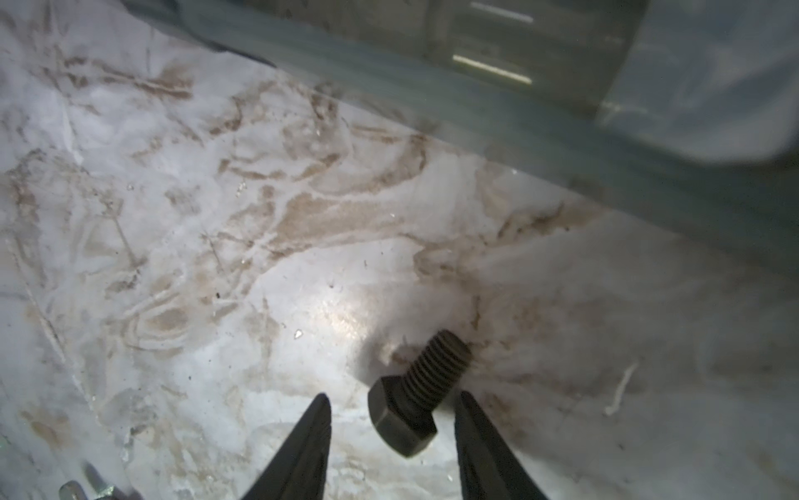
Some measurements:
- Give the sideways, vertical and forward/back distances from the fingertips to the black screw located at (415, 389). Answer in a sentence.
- Along the gripper's own axes, the black screw located at (415, 389) is offset from the fingertips by 6 mm to the right, 13 mm up and 3 mm back.
